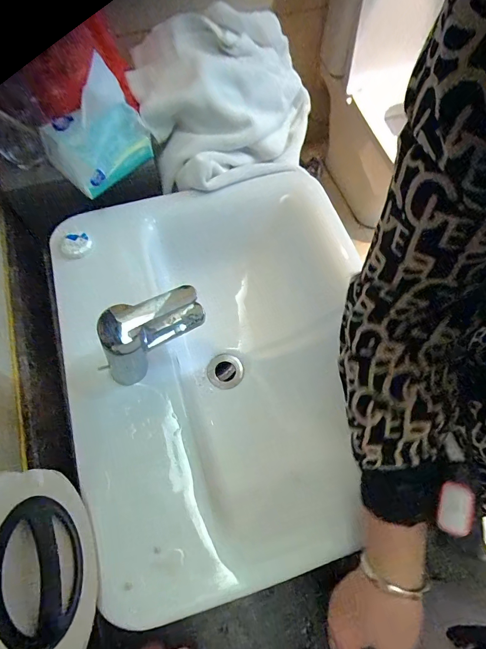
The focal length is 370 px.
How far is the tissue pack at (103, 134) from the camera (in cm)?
49.5
